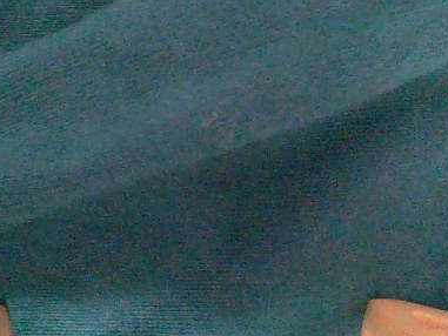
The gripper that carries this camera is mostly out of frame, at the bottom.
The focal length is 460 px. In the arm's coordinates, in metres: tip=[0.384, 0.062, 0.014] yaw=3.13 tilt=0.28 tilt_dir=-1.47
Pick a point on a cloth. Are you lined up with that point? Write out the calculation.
Cloth: pixel (180, 114)
Where the gripper would land: (188, 323)
Offset right in the picture: about -0.001 m
Offset up in the picture: about 0.043 m
Picture right, in the arm's axes = (cos(yaw), sin(yaw)) = (cos(3.13), sin(3.13)) = (-1.000, 0.012)
Picture up, in the arm's axes = (-sin(yaw), cos(yaw)) = (-0.012, -1.000)
Move = offset right * picture right + offset up * picture up = -0.001 * (-1.000, 0.012) + 0.043 * (-0.012, -1.000) = (0.000, -0.043) m
Target = tip + move = (0.384, 0.062) + (0.000, -0.043) = (0.384, 0.019) m
Length of the move = sqrt(0.000^2 + (-0.043)^2) = 0.043 m
Lined up (within 0.02 m)? 0.043 >= 0.02, so no
